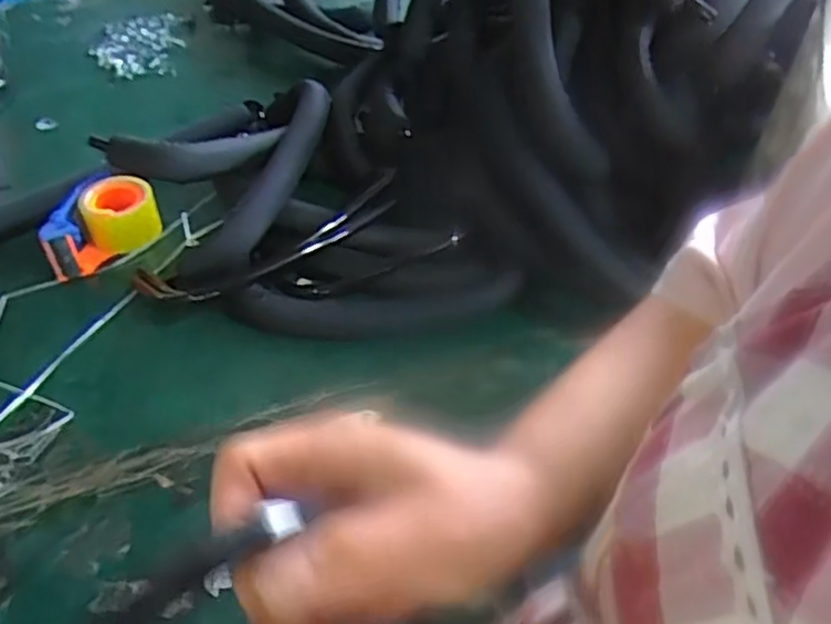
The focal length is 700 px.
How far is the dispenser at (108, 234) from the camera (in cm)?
90.2
